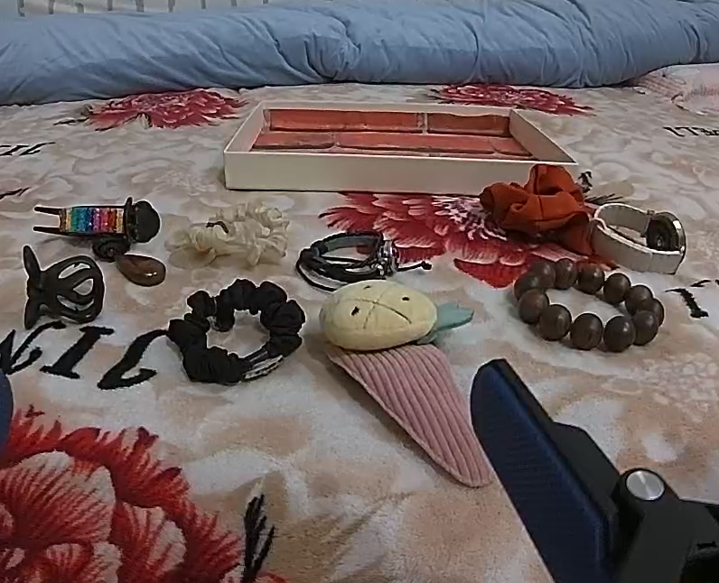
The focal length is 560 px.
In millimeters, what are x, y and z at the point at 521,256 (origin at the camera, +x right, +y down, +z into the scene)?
(119, -22, 395)

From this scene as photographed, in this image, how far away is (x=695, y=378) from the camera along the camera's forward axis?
249 millimetres

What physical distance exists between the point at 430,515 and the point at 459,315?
0.118 metres

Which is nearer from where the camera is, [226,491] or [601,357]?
[226,491]

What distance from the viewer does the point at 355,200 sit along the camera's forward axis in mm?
472

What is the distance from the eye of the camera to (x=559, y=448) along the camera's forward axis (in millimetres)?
90

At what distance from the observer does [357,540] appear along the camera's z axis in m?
0.181

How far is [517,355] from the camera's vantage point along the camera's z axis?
0.288 meters

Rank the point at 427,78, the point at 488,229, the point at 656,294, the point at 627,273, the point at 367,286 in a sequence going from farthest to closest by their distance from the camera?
the point at 427,78
the point at 488,229
the point at 627,273
the point at 656,294
the point at 367,286

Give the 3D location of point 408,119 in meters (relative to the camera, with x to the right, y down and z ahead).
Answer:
(0.067, -0.215, 0.686)

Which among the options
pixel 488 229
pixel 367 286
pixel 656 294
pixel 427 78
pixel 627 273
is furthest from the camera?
pixel 427 78

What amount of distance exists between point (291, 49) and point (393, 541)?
2.996ft

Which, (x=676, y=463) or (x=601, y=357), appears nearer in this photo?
(x=676, y=463)

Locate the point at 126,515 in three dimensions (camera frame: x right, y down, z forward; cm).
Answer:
(-7.9, 8.4, 17.9)

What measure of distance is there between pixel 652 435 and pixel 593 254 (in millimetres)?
212

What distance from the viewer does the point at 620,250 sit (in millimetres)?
384

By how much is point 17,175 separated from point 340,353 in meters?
0.447

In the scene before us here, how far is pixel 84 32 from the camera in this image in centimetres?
86.7

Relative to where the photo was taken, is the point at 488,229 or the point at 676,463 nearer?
the point at 676,463

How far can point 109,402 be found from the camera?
235 millimetres

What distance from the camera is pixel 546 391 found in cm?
25.7

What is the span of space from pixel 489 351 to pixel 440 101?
0.675 m

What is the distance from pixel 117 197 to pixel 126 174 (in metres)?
0.064
